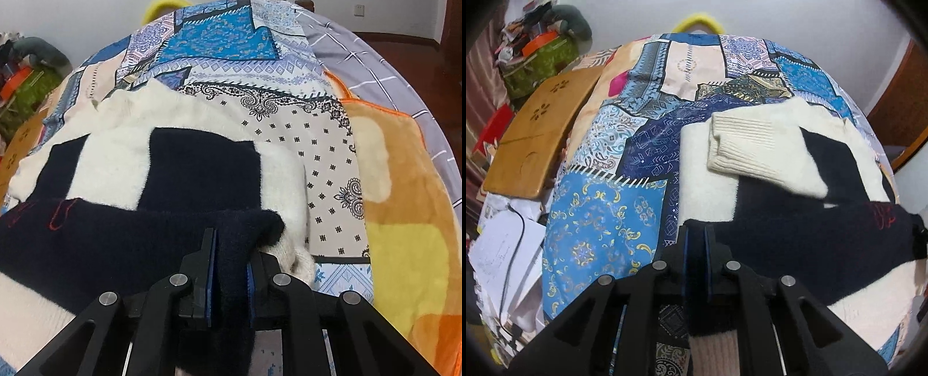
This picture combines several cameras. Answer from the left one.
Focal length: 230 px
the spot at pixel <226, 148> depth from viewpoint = 7.6 in
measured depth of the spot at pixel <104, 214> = 5.6 in
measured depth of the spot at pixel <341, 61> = 13.5 in
